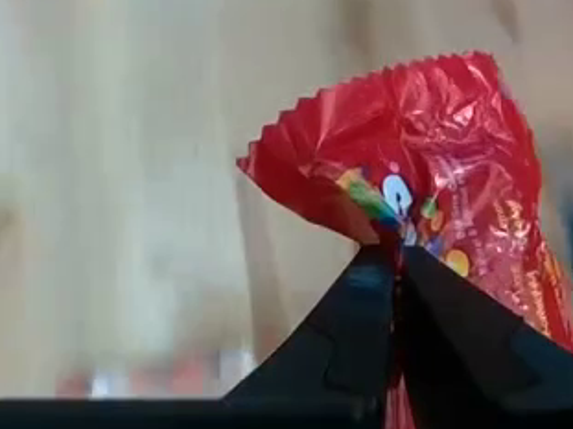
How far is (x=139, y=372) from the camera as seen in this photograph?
0.245 m

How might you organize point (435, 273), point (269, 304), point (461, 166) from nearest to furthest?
point (435, 273) → point (461, 166) → point (269, 304)

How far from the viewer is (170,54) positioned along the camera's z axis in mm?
255

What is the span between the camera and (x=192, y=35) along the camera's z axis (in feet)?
0.837

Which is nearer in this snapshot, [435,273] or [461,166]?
[435,273]

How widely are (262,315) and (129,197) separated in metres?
0.072

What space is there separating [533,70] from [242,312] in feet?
0.528

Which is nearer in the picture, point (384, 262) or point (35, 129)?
point (384, 262)

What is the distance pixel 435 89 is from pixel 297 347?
0.064 metres

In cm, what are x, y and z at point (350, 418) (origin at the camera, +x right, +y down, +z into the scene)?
(0.4, 1.2, 3.6)

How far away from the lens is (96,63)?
0.255 metres

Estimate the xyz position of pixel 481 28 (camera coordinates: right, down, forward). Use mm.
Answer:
(86, -82, 252)

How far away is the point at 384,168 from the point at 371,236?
0.041 ft

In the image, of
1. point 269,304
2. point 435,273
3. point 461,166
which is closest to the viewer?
point 435,273

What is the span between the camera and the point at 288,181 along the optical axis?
0.353ft

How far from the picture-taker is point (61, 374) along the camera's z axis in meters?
0.246

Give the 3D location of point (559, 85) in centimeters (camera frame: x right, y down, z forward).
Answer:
(11.9, -5.6, 24.8)

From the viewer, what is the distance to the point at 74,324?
24.8cm

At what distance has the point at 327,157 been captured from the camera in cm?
10.5

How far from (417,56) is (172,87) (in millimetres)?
105

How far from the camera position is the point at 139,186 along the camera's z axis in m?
0.251

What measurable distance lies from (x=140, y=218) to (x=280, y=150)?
0.507 ft

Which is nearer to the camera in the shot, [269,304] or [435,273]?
[435,273]
